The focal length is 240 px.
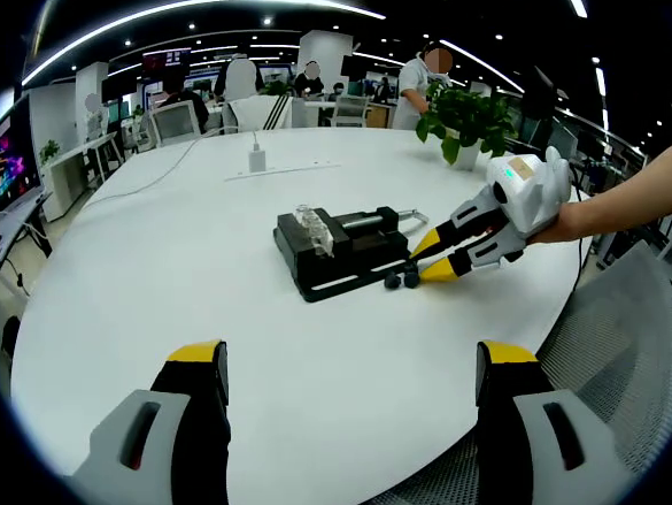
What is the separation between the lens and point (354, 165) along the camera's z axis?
0.61 m

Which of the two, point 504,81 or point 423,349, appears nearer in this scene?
point 423,349

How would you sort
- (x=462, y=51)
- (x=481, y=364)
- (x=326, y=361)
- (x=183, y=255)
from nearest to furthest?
1. (x=481, y=364)
2. (x=326, y=361)
3. (x=183, y=255)
4. (x=462, y=51)

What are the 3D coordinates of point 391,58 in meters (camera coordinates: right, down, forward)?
(1.265, -4.645, 4.352)

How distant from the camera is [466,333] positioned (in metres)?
0.21

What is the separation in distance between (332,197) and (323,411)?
0.36 metres

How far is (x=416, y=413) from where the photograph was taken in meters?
0.15

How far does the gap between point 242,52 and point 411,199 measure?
265.4 cm

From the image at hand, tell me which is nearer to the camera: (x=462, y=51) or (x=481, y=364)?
(x=481, y=364)

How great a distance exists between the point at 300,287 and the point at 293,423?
5.41 inches

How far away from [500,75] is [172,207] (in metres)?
6.22

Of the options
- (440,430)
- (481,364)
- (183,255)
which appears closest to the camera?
(481,364)

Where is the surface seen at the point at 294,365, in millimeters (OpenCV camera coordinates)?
(-35, 93, 184)

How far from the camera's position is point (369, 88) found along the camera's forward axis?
4.37 m

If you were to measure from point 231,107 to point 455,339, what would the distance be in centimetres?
119.5

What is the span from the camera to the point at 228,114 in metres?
0.93

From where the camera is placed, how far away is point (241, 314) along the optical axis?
8.66 inches

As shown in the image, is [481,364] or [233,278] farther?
[233,278]

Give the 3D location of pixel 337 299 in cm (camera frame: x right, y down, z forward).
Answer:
(0.1, 4.8, 24.5)

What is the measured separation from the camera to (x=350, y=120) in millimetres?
2908

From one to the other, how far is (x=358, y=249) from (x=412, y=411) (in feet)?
0.59

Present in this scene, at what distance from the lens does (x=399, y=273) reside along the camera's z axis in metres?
0.28

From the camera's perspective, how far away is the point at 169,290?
23.0 centimetres
